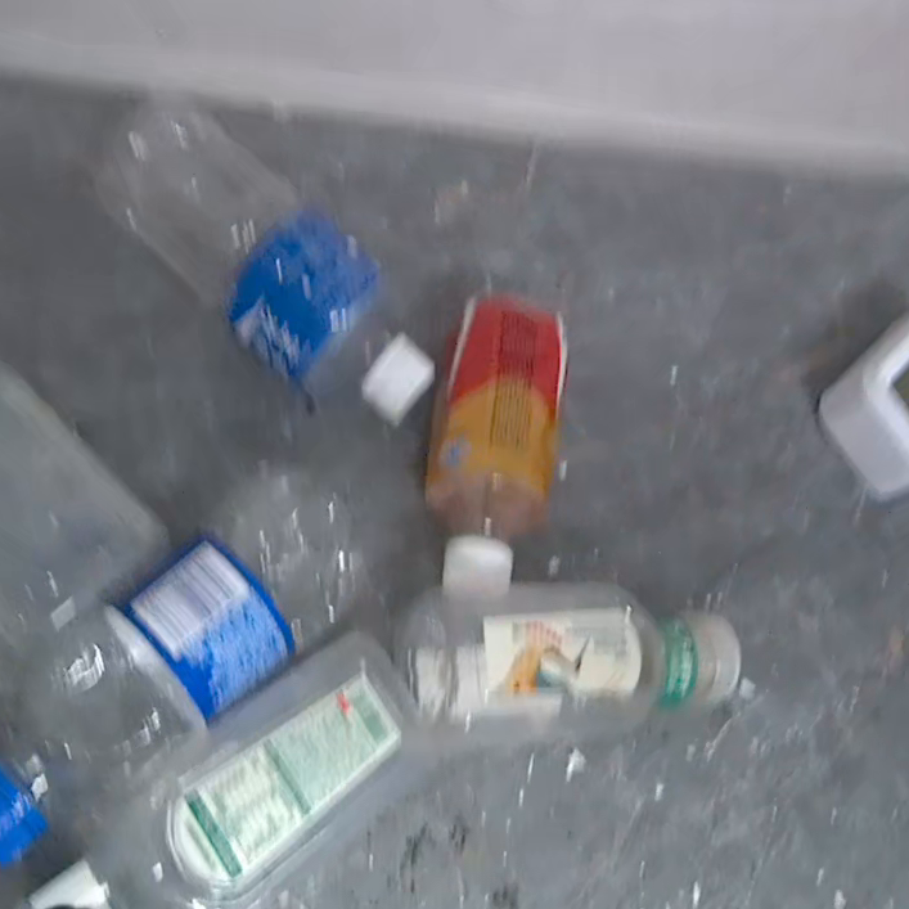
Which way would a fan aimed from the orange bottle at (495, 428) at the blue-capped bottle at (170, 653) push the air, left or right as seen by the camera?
left
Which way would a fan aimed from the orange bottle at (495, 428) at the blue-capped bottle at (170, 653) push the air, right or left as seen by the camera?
left
